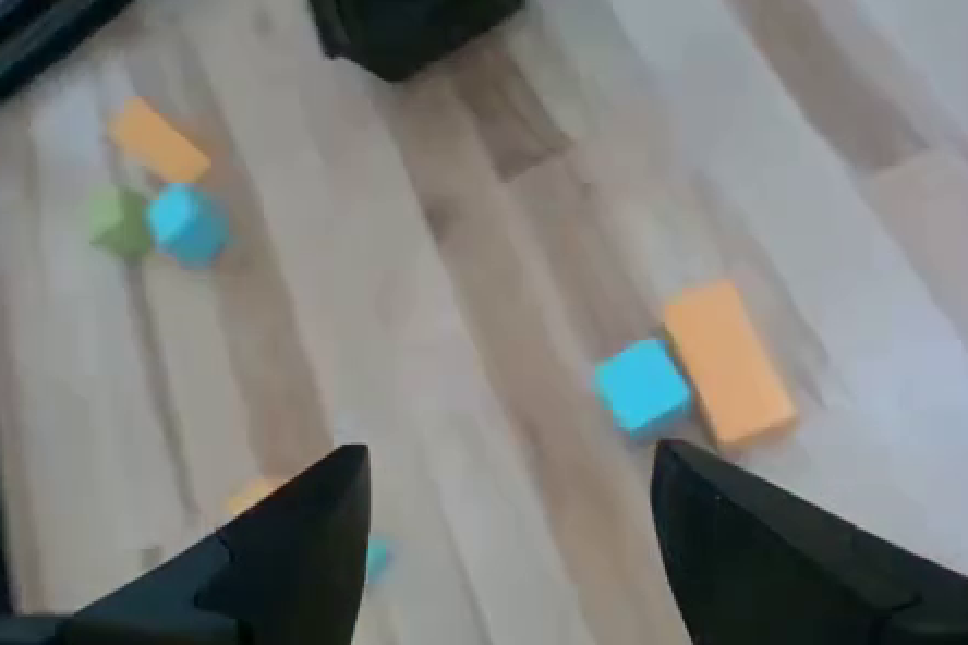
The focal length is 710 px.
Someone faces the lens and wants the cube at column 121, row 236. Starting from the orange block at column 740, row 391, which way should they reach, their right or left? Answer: right
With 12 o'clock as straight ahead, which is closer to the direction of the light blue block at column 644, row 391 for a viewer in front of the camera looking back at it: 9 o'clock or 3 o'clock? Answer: 9 o'clock
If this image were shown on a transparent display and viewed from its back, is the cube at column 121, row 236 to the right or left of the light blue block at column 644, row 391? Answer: right
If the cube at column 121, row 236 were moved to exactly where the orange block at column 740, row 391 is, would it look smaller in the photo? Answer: no
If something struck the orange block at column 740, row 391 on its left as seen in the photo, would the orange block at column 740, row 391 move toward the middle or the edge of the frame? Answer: the edge
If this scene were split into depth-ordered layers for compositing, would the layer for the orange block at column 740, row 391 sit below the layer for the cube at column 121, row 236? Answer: no
